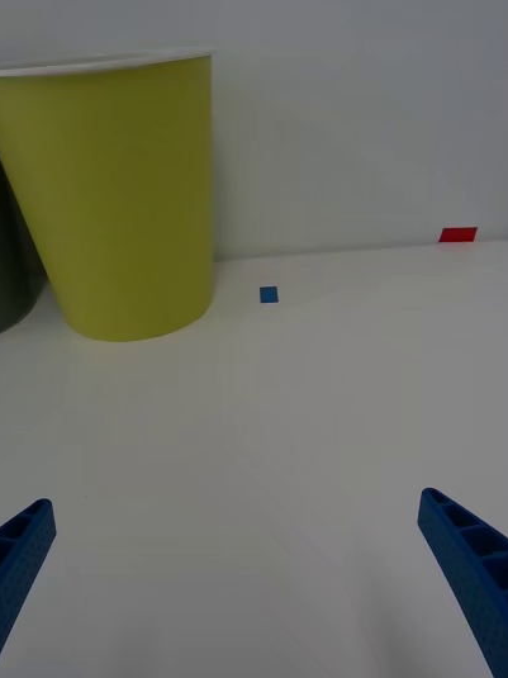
<question>Tell me which of the spot at x=223, y=550 and the spot at x=281, y=441 sits nearer to the lens.</question>
<answer>the spot at x=223, y=550</answer>
<question>From the camera, how far is the light green bin near x=113, y=193? No need to be exact.</question>
<answer>around 39 cm</answer>
<question>Estimate the true distance between the spot at x=442, y=195 and the light green bin near x=113, y=193. No need to be exact.</question>
<answer>around 38 cm</answer>
